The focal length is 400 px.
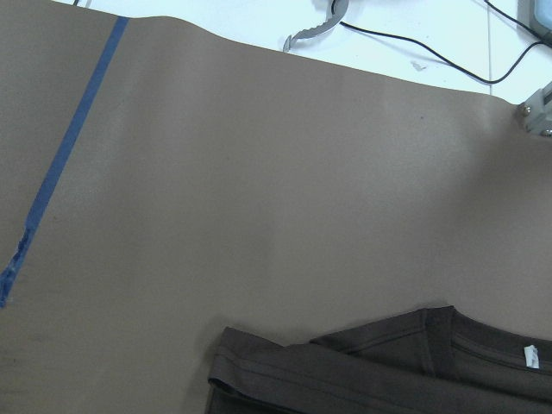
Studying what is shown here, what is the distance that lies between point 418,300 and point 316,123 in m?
0.161

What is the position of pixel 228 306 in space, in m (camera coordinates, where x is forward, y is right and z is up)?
(0.276, -0.033, -0.067)

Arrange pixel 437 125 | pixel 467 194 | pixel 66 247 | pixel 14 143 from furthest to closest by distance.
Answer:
1. pixel 437 125
2. pixel 467 194
3. pixel 14 143
4. pixel 66 247

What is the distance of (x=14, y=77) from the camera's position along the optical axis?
32.2 cm

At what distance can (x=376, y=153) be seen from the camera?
1.094ft

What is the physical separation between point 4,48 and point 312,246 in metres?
0.301

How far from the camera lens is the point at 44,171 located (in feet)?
0.971

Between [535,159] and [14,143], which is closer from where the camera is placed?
[14,143]

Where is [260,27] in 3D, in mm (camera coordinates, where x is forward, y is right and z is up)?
(501, -19, 228)

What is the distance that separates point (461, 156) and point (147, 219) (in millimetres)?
262

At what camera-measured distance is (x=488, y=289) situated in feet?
0.990

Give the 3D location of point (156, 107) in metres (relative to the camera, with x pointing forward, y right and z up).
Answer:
(0.326, -0.097, 0.083)

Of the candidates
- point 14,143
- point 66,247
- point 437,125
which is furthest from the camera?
point 437,125

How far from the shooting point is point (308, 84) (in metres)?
0.351

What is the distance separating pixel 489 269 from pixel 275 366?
17.9cm

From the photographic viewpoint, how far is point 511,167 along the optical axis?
13.50 inches

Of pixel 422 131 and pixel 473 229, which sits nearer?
pixel 473 229

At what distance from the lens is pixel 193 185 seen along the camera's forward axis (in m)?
0.305

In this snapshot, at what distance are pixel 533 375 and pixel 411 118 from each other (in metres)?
0.218

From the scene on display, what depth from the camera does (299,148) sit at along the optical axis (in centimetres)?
32.7

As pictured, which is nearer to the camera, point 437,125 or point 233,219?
point 233,219

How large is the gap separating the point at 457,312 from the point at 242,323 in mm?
155

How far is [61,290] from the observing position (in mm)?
267
